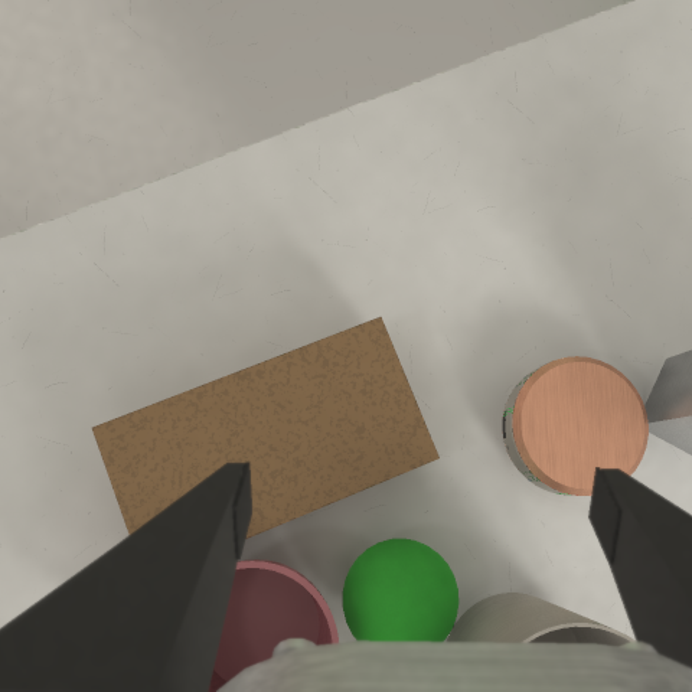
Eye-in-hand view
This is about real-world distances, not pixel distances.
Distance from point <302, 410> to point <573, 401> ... 6.5in
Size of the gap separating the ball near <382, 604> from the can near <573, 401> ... 2.9in
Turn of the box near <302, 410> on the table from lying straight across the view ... 22°
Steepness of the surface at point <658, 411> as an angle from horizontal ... 90°
